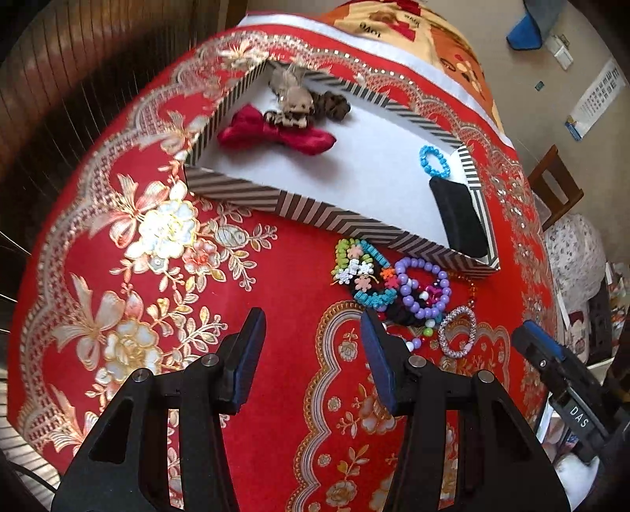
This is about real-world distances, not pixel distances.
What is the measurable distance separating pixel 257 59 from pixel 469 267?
427 mm

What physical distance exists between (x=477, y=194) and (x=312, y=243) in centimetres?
25.1

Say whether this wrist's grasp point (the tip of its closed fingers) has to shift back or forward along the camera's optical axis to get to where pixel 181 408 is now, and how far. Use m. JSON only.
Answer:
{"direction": "back", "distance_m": 0.078}

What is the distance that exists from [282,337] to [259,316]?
69mm

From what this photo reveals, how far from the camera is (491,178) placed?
1.234ft

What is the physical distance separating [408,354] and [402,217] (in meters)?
0.19

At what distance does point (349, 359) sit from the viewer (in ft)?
0.58

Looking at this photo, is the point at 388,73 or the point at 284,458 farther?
the point at 388,73

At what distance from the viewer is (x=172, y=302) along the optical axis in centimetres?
15.4

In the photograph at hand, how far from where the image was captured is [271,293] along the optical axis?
0.18 meters

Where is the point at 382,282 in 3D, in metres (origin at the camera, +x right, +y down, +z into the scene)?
(0.056, 0.019, 0.189)

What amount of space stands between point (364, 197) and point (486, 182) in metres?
0.32

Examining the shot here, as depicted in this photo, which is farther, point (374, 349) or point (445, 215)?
point (445, 215)

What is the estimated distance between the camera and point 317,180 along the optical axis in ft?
0.74

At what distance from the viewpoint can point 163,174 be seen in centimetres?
18.6

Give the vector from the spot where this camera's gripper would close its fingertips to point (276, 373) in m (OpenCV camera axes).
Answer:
(-0.025, 0.048, 0.028)

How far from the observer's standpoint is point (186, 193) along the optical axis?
186mm

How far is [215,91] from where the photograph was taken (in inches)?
9.62

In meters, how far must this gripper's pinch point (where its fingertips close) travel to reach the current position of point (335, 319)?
0.06

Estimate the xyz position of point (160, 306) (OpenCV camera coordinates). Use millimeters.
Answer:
(-110, 35, 151)

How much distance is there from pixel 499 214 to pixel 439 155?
0.16 m

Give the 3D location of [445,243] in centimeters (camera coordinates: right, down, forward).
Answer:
(15.3, -1.7, 24.8)

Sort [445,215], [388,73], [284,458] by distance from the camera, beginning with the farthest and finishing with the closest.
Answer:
[388,73] → [445,215] → [284,458]

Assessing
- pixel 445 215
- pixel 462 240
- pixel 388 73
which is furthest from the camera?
pixel 388 73

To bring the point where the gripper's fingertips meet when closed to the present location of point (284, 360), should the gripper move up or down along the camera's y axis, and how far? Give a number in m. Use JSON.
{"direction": "down", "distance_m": 0.039}

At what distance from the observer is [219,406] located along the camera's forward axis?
0.06 meters

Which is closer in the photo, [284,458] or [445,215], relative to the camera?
[284,458]
